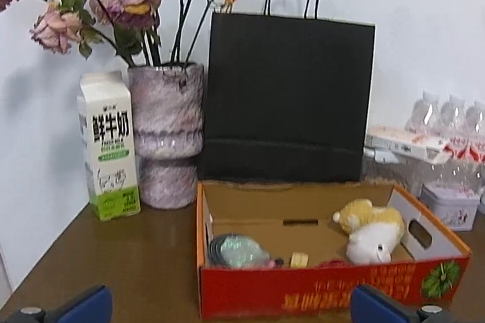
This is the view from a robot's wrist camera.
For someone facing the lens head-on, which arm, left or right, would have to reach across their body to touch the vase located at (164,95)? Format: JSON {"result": "left"}
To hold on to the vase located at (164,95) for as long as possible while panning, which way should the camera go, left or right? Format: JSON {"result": "left"}
